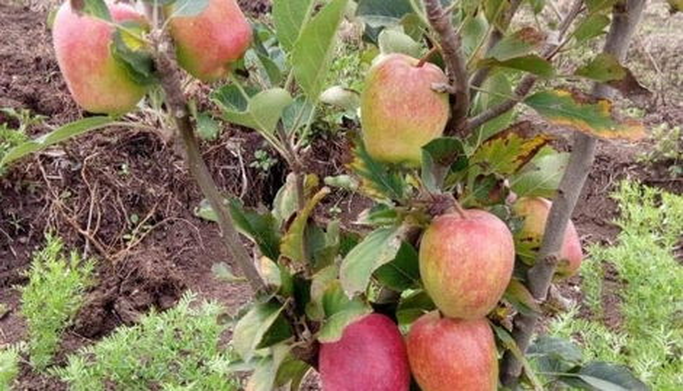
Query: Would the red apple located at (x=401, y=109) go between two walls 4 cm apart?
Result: No
